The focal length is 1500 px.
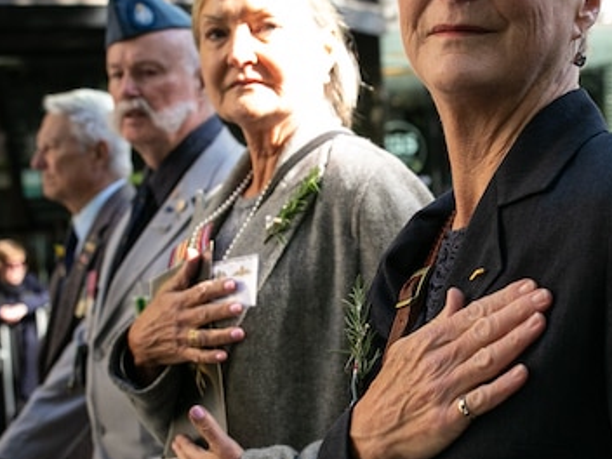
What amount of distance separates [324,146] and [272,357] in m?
0.39

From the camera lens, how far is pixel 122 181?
15.3ft

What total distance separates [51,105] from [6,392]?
6523 millimetres

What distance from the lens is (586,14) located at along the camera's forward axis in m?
1.69

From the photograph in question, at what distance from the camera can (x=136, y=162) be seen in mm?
9577

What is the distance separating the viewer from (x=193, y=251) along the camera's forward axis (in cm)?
272

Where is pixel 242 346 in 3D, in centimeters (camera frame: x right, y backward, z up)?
(-10, -247, -19)

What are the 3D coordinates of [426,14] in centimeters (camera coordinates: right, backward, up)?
(14, -168, 24)

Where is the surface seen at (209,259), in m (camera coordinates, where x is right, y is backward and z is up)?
(-0.17, -2.62, -0.05)

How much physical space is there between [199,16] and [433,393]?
1.38m

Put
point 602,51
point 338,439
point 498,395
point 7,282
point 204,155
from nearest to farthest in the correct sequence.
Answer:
point 498,395 → point 338,439 → point 204,155 → point 7,282 → point 602,51

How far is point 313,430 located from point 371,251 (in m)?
0.31

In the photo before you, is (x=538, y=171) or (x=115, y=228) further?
(x=115, y=228)

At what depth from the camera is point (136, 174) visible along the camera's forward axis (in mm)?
5836

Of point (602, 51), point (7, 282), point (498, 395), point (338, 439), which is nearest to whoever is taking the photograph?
point (498, 395)

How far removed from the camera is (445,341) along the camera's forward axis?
5.06 feet

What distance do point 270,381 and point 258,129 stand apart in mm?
507

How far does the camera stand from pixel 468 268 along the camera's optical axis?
5.27ft

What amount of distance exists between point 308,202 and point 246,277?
0.54 ft

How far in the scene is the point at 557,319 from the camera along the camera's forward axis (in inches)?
55.5

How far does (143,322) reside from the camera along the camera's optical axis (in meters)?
2.59

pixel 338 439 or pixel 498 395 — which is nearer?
pixel 498 395
